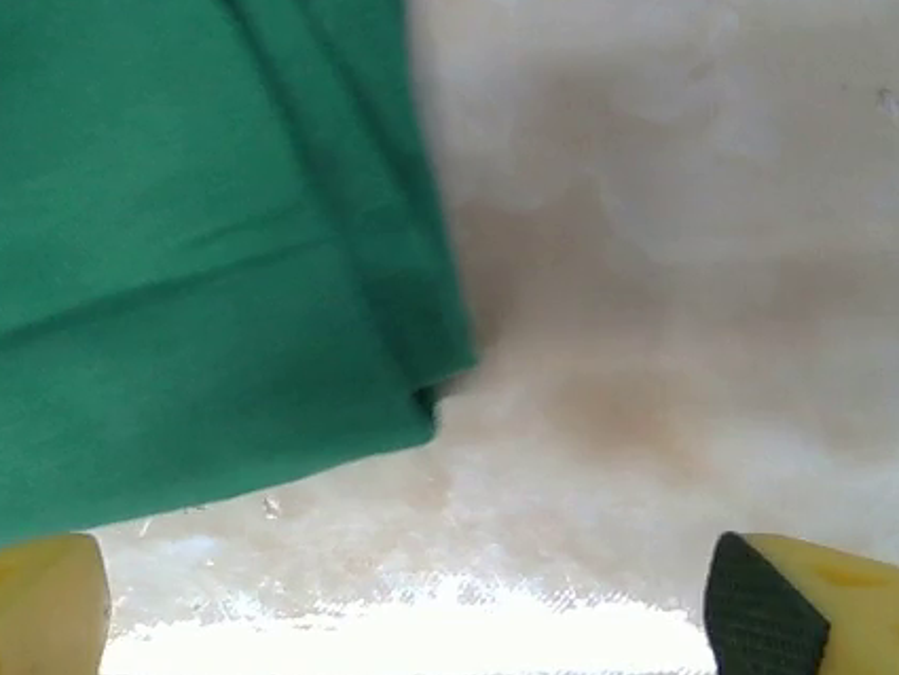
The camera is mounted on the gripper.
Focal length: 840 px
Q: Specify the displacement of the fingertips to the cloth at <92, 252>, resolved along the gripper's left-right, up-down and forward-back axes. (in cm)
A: 6.4 to the left, then 0.1 up, then 8.3 forward
